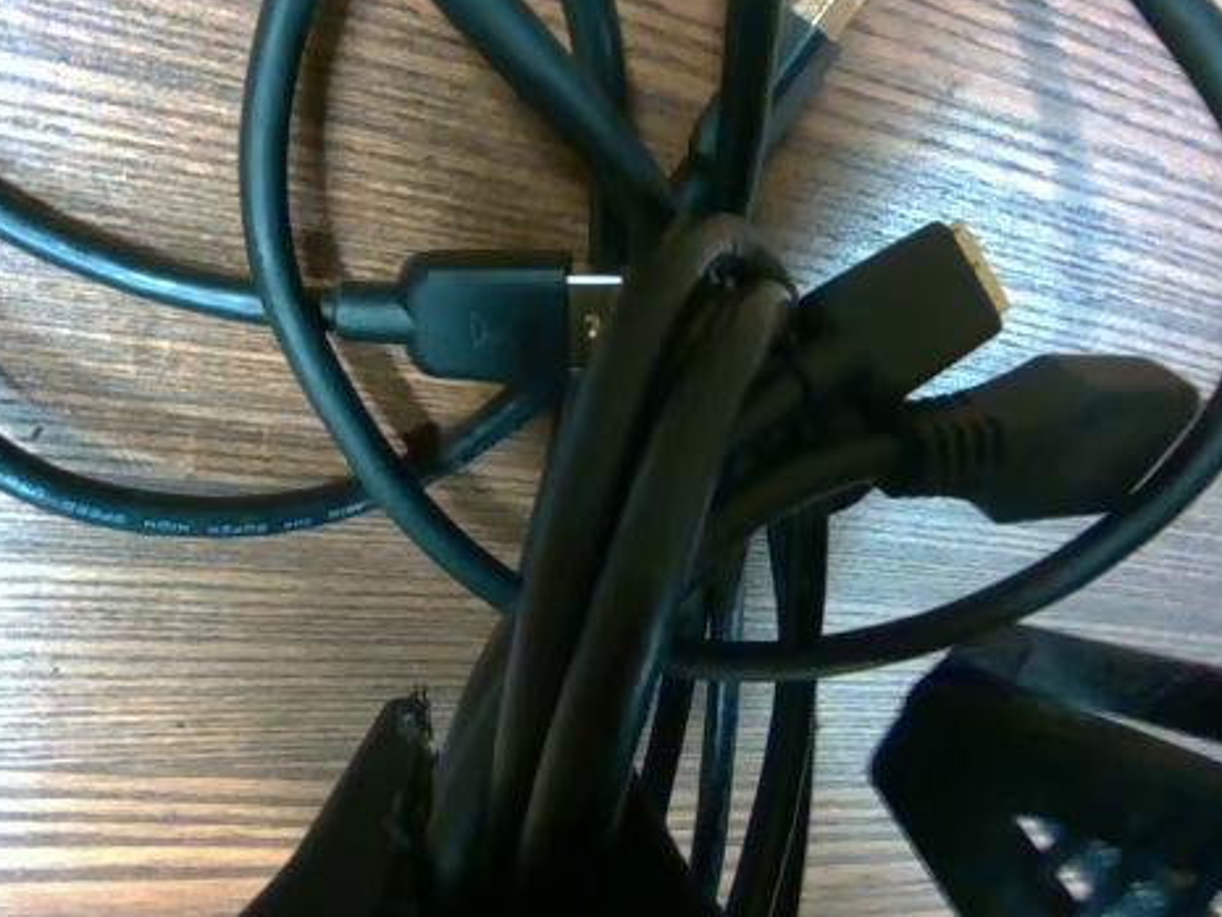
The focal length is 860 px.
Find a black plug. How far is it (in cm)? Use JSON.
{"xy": [1036, 445], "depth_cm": 9.3}
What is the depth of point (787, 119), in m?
0.122
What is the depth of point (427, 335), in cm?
10.4
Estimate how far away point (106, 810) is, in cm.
13.8
